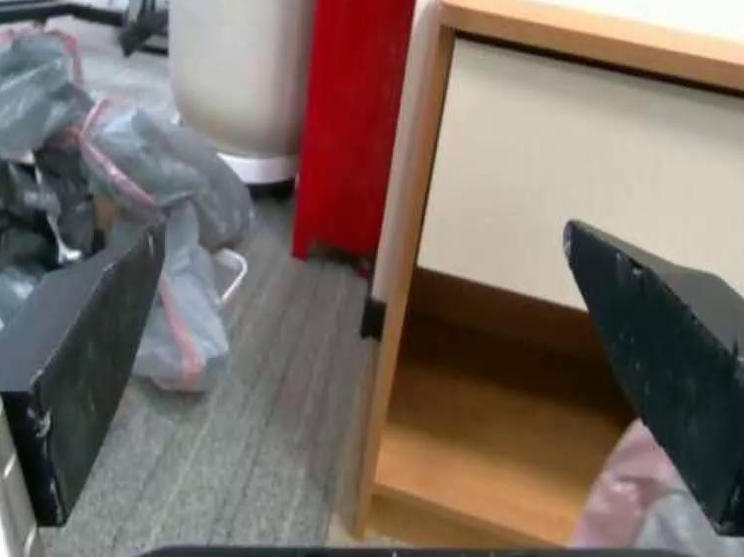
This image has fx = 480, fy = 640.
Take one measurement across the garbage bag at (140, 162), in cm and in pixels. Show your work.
Actual size: about 32.2 cm
Edges: (80, 134), (252, 214)
Size in the image = sqrt((252 - 80)^2 + (214 - 134)^2) = 190 px
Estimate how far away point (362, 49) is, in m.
0.812
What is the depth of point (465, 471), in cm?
53.3
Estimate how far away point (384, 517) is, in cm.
52.9
